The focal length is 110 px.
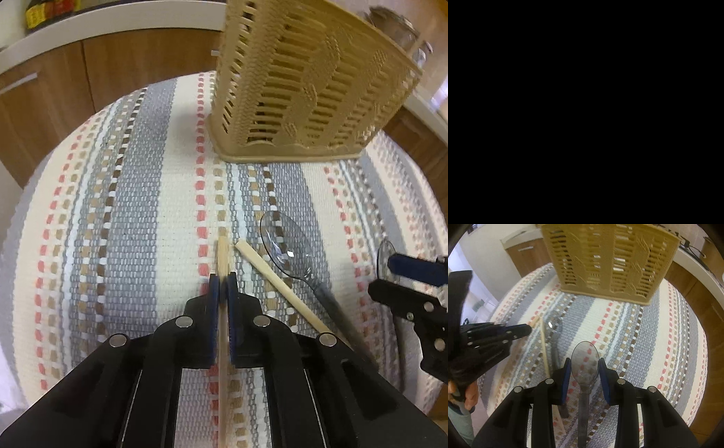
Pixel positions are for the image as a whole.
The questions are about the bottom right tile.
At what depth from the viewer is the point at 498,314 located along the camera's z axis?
0.206 m

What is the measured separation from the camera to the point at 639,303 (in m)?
0.174

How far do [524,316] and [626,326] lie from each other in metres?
0.194

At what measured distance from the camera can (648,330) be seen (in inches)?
6.15

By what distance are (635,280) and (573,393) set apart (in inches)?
7.39

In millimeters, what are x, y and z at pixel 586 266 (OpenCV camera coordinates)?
(2, -102, 132)

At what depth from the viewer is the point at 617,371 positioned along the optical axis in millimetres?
139

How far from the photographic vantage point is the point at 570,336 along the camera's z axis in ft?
0.541

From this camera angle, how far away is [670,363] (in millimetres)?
131

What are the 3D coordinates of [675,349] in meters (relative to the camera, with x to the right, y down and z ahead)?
(0.162, 0.025, 0.137)

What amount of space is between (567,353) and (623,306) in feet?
0.408

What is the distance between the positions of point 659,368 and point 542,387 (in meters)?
0.164

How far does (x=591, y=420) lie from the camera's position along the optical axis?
115mm

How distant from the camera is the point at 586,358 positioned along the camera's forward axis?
14.9 centimetres

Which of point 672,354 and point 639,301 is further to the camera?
point 639,301

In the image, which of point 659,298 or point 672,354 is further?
point 659,298

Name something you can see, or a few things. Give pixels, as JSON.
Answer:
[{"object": "clear spoon", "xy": [585, 360]}]

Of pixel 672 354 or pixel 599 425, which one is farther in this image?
pixel 672 354
